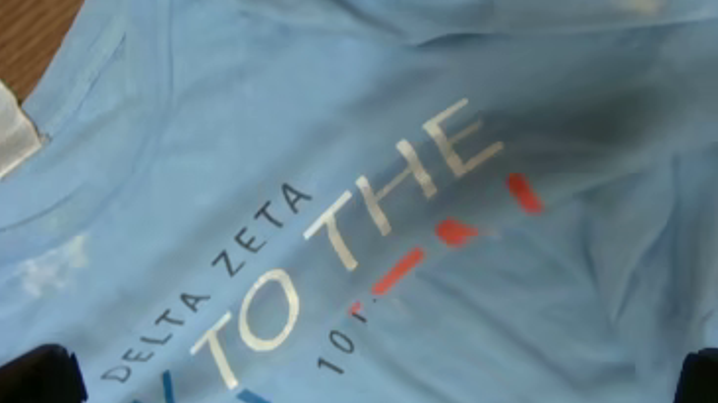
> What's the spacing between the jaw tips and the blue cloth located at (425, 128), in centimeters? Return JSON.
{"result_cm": 19.1}
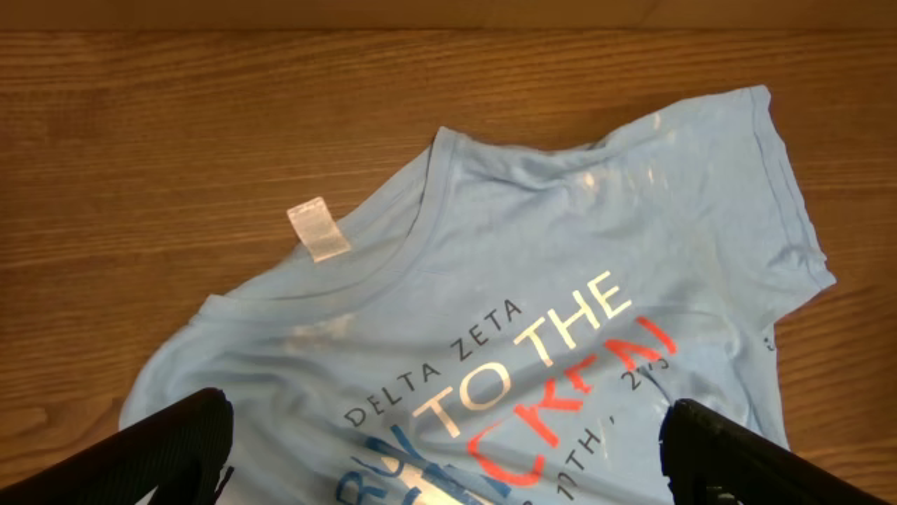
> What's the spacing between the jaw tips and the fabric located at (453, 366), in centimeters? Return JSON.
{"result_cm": 22.8}
